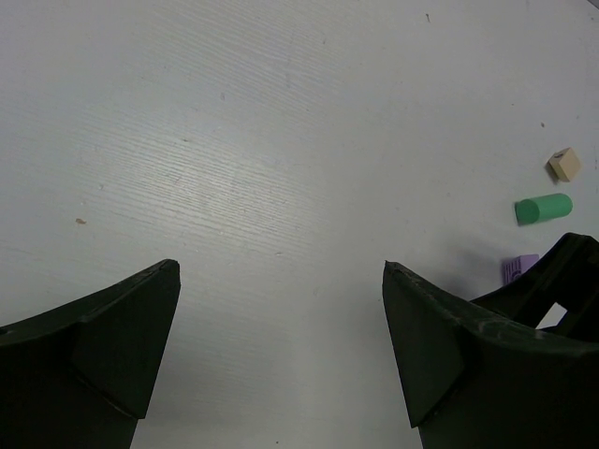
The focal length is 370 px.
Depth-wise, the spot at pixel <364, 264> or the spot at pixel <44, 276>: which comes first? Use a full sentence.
Comparing the spot at pixel <364, 264> with the spot at pixel <44, 276>, the nearer to the camera is the spot at pixel <44, 276>.
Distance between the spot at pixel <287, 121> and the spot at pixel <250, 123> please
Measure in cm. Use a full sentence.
The Euclidean distance from the spot at pixel <287, 121> to the spot at pixel <250, 123> measures 3.6 centimetres.
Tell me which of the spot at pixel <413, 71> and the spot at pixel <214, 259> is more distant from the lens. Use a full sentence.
Measured from the camera, the farther of the spot at pixel <413, 71> and the spot at pixel <214, 259> is the spot at pixel <413, 71>.
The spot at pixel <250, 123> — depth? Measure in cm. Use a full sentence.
From the lens, the spot at pixel <250, 123> is about 32.3 centimetres away.
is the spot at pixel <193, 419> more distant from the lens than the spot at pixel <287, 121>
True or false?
False.
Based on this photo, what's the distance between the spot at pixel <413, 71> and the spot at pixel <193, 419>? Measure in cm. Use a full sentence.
The spot at pixel <193, 419> lies at a distance from the spot at pixel <413, 71> of about 39.6 centimetres.
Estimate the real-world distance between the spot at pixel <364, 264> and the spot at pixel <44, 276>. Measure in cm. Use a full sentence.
The vector from the spot at pixel <364, 264> to the spot at pixel <44, 276> has a length of 26.5 centimetres.
